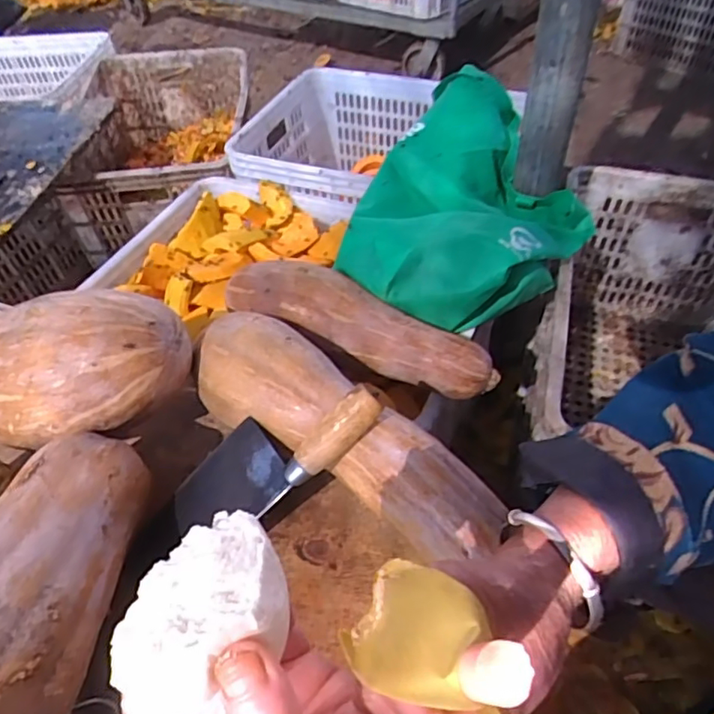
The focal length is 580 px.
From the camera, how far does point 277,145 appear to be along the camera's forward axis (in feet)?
3.800

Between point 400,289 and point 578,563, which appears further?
point 400,289

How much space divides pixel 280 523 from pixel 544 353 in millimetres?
441

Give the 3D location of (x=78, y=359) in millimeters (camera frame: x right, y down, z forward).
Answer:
(-231, 2, 480)

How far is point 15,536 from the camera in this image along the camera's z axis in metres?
0.406

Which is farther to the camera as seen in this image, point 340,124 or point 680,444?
point 340,124

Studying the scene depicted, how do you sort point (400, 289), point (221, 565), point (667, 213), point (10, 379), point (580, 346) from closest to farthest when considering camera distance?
point (221, 565), point (10, 379), point (400, 289), point (667, 213), point (580, 346)

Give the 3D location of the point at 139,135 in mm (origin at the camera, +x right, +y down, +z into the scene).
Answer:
(-557, -567, 1482)

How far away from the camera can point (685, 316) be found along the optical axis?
3.383 ft

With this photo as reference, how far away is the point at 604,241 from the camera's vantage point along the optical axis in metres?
0.967

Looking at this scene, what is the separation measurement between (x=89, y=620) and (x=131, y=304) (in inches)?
10.10

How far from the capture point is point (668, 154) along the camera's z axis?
1400mm

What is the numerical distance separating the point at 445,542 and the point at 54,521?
0.290 m

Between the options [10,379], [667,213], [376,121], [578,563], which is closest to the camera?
[578,563]

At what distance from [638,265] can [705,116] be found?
0.802m

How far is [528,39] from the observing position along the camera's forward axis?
73.09 inches

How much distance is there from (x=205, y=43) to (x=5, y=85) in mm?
811

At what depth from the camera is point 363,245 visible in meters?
0.639

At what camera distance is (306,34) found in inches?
80.34

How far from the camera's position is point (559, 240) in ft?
2.330

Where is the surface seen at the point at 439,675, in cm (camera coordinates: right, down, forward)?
(2.7, 10.4, 18.9)

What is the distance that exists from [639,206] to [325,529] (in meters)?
0.718

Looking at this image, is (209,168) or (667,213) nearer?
(667,213)
